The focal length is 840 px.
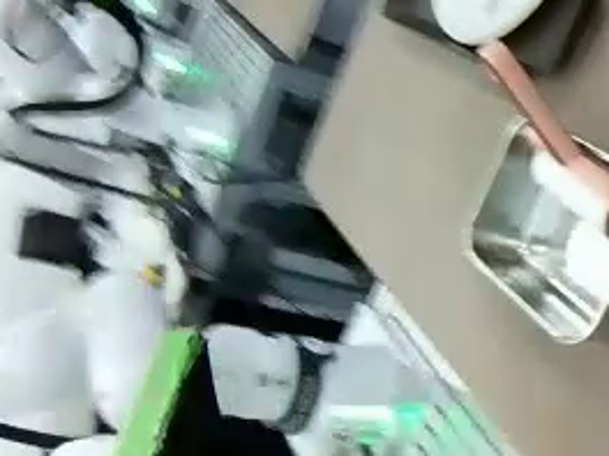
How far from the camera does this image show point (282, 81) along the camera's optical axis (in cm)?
203.7

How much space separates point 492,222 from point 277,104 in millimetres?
1443

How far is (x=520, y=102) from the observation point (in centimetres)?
52.8

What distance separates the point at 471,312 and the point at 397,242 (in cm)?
16.8

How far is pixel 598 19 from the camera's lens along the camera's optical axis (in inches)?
25.77

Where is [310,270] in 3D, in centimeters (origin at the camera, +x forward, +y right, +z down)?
(250.6, 1.5, 12.8)

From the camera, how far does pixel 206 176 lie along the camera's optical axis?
2134mm

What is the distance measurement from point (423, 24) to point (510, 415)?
1.575 feet

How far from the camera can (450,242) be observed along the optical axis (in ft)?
2.589

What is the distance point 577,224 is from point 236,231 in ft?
5.381

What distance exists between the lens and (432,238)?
32.27 inches

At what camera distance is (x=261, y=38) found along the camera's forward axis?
2.198m

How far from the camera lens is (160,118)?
7.018 feet

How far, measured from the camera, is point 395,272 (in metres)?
0.872

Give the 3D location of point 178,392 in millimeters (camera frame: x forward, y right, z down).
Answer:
(137, -21, 27)

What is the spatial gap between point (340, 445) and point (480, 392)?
389mm

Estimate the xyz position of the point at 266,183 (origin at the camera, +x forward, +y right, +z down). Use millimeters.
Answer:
(2149, -99, -113)
